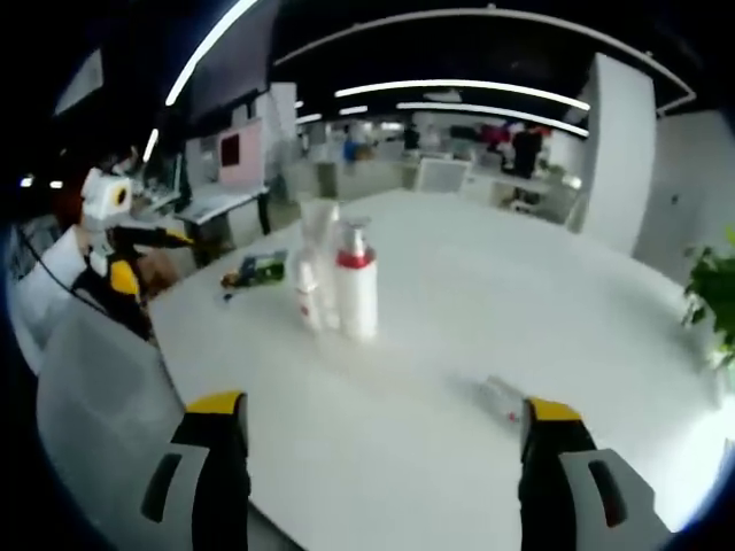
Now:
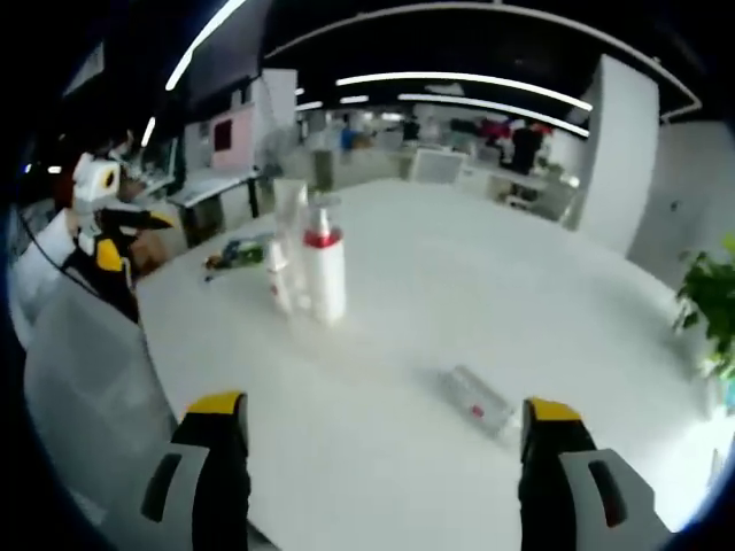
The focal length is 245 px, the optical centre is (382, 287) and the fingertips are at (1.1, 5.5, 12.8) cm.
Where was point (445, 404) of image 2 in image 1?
[479, 412]
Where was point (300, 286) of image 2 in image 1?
[329, 304]
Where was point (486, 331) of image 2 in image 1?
[510, 339]
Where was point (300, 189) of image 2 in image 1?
[331, 209]
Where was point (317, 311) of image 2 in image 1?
[347, 328]
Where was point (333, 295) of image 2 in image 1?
[366, 313]
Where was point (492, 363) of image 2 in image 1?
[518, 370]
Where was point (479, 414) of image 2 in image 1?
[514, 420]
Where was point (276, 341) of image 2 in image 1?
[302, 358]
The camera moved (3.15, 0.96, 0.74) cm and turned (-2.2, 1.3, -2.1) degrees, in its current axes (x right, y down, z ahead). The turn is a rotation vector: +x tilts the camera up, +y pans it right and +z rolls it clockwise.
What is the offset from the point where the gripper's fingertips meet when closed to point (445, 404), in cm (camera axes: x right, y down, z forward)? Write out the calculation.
Same point in image 1: (479, 412)
Lens distortion: too large to triangulate
Depth ≈ 23.5 cm
Right of the camera ≈ 6.7 cm
Down from the camera ≈ 12.6 cm
Offset = (right, down, depth) − fingertips = (6.7, 12.6, 23.5) − (1.1, 5.5, 12.8) = (5.6, 7.1, 10.7) cm
Between the fingers? no
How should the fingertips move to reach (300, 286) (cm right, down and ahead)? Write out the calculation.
Same point in image 1: (329, 304)
Lens distortion: too large to triangulate
Depth ≈ 32.1 cm
Right of the camera ≈ -11.2 cm
Down from the camera ≈ -0.1 cm
Offset = (right, down, depth) − fingertips = (-11.2, -0.1, 32.1) − (1.1, 5.5, 12.8) = (-12.3, -5.6, 19.3) cm
Between the fingers? no
